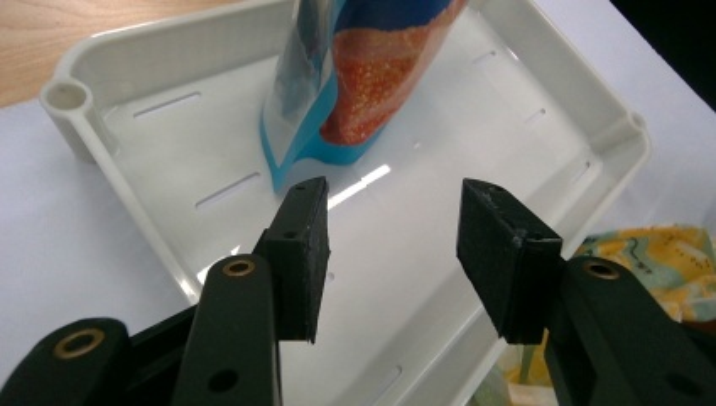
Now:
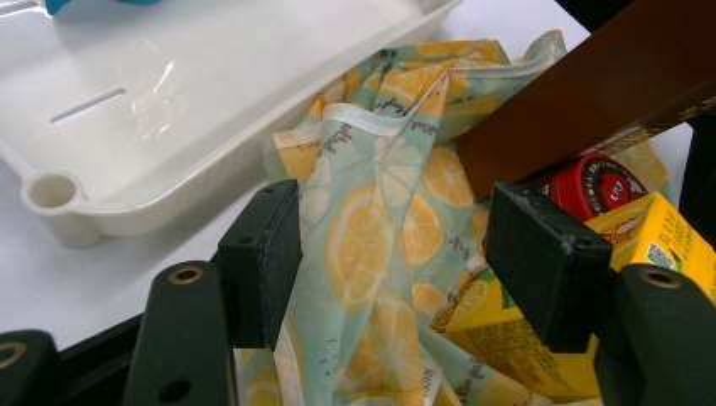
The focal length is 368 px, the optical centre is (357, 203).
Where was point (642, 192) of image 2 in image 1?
out of view
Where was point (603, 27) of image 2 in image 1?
moved
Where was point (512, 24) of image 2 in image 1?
[678, 152]
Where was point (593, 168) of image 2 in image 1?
out of view
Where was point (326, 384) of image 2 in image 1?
out of view
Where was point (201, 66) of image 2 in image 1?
[399, 237]
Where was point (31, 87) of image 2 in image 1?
hidden
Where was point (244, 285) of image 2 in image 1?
on the gripper
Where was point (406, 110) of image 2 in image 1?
hidden
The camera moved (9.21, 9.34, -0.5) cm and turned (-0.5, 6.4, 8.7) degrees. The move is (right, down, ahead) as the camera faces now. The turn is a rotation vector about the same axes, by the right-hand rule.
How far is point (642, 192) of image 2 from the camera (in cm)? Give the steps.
In image 1: out of view, so can't triangulate
Depth ≈ 19.6 cm
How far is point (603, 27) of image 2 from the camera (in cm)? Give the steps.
In image 1: it moved, so can't triangulate
Depth ≈ 16.2 cm
